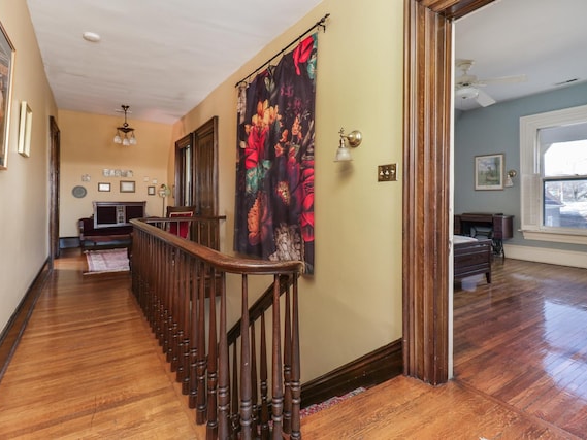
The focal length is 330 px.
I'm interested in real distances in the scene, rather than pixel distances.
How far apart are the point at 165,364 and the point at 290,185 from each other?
1.71 metres

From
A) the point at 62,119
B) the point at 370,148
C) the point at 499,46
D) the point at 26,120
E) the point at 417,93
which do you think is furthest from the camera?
the point at 62,119

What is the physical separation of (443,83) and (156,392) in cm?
234

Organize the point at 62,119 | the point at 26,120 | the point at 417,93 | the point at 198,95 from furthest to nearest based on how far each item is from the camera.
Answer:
the point at 62,119 > the point at 198,95 > the point at 26,120 > the point at 417,93

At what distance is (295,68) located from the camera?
300cm

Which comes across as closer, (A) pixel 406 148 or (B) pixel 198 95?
(A) pixel 406 148

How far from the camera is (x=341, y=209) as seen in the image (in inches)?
99.8

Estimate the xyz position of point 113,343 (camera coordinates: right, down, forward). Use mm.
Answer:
(-1346, 928, 2475)

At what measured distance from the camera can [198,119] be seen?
5.75 m

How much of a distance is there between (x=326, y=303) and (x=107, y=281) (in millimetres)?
3117

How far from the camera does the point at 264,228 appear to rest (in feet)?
11.1

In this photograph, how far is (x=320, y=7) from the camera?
2797 mm

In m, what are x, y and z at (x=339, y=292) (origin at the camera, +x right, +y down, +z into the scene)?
(0.35, 0.55, 2.54)

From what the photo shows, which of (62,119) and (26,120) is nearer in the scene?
(26,120)

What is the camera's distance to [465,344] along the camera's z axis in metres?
2.45

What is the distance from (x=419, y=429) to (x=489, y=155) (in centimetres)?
610

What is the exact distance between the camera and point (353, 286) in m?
2.41

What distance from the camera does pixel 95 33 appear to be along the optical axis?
334 centimetres

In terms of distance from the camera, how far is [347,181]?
2.49m

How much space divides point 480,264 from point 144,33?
4.58 m

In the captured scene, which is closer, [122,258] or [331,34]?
[331,34]

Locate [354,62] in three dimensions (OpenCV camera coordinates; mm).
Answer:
(438, -1138, 2407)

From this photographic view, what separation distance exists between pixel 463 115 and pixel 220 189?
5.10 meters
